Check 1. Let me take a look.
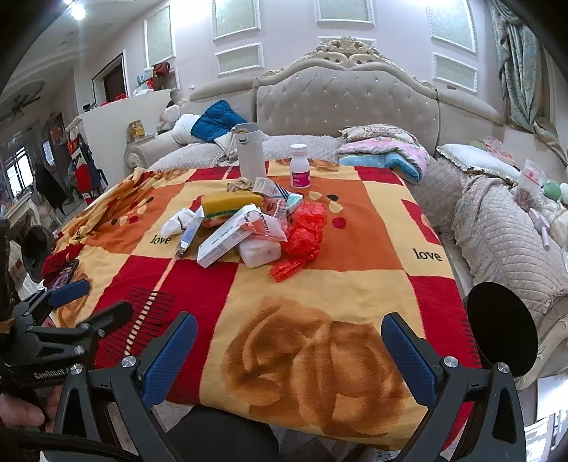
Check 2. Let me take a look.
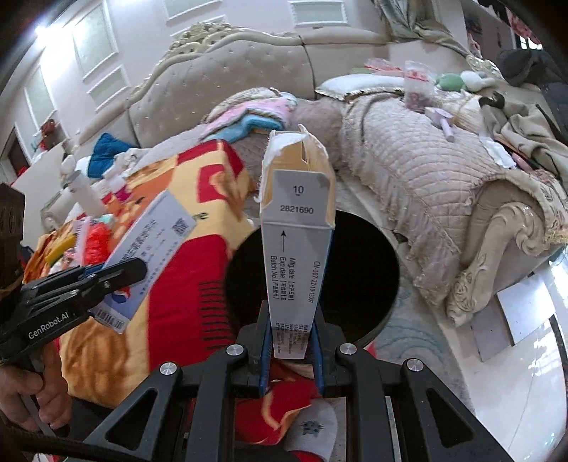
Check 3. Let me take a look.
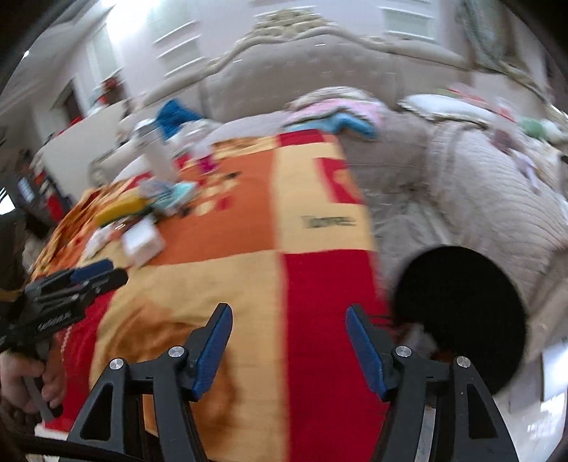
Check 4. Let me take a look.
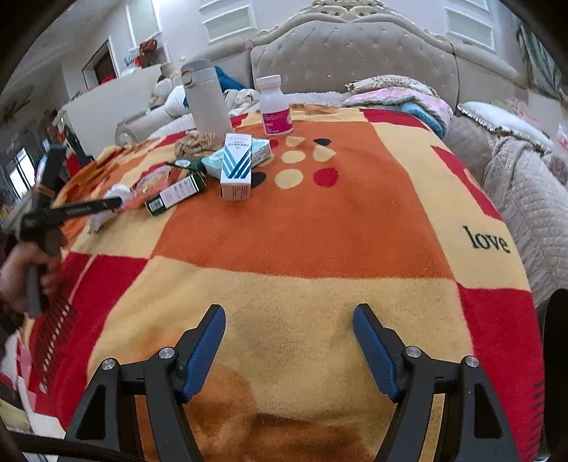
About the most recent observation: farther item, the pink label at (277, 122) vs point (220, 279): The pink label at (277, 122).
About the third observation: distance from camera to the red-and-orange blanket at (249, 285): 8.6 inches.
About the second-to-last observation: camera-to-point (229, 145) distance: 22.6 inches.
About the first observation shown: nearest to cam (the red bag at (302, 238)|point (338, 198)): The red bag at (302, 238).
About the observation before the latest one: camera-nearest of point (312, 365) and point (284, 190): Point (312, 365).
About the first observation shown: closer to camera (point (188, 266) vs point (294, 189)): Point (188, 266).
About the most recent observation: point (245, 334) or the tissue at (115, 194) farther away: The tissue at (115, 194).
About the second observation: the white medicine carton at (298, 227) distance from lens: 2.3 inches.
